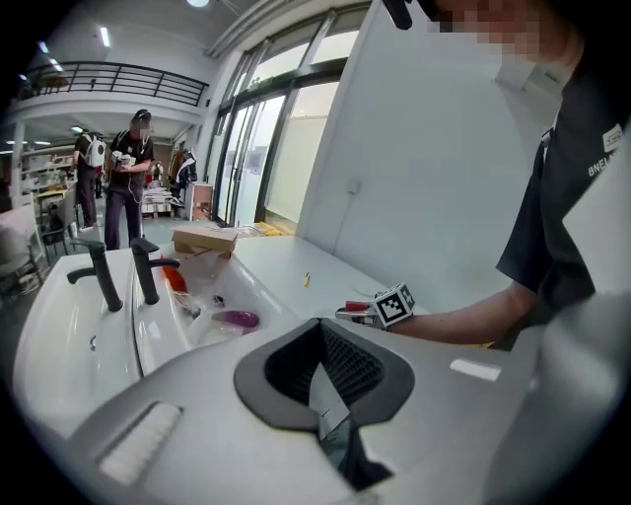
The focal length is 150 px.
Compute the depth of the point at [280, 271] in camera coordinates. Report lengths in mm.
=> roughly 674 millimeters
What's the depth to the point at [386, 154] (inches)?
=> roughly 31.9 inches
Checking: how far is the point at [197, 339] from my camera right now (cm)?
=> roughly 31.0 centimeters
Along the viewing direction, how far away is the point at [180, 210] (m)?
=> roughly 2.489 meters
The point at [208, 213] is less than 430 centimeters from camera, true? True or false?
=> true
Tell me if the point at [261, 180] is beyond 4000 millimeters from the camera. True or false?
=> false
